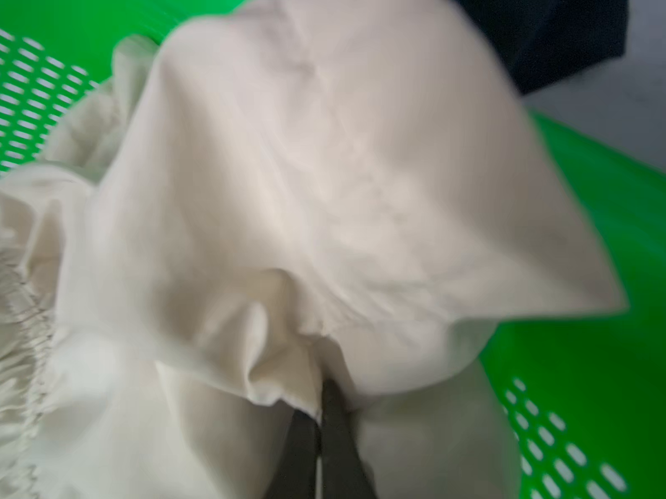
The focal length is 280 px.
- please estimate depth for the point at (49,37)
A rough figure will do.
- 16 centimetres from the camera.
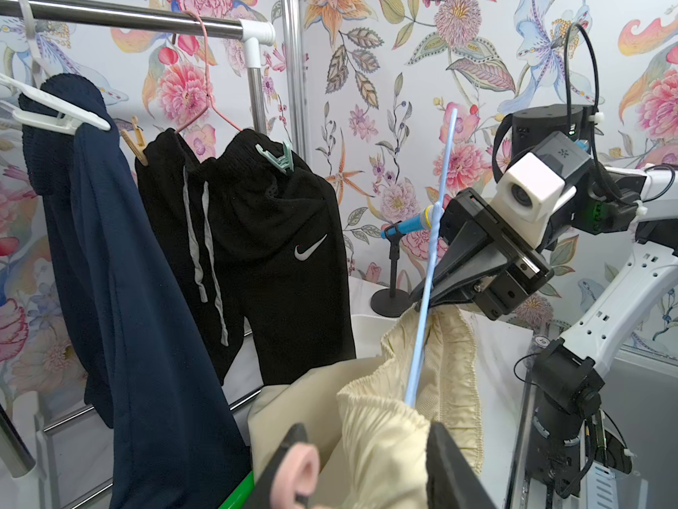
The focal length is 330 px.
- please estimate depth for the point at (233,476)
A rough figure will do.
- 44 centimetres from the camera.
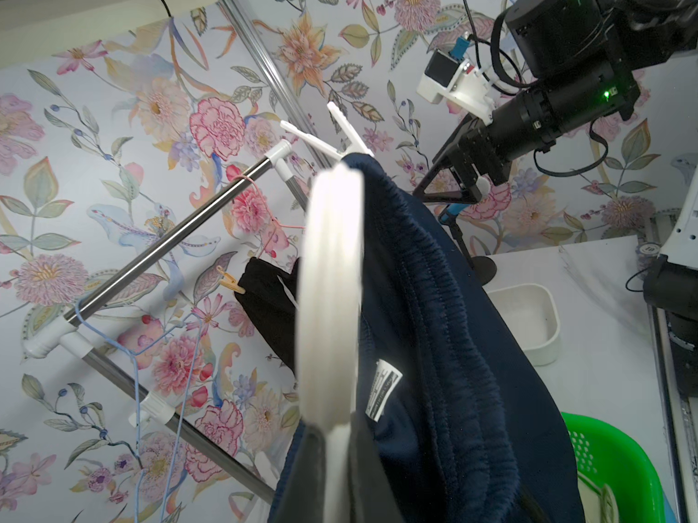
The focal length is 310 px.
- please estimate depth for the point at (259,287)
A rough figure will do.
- 62 centimetres from the camera.
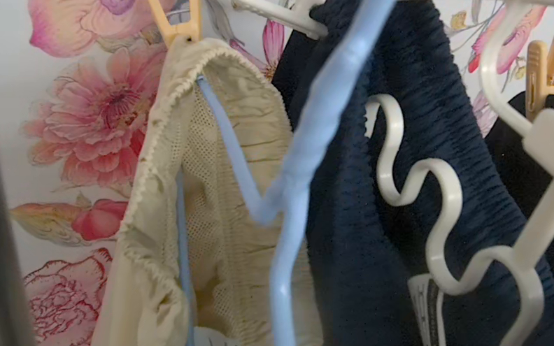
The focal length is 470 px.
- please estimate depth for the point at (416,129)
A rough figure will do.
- 18 centimetres from the camera.
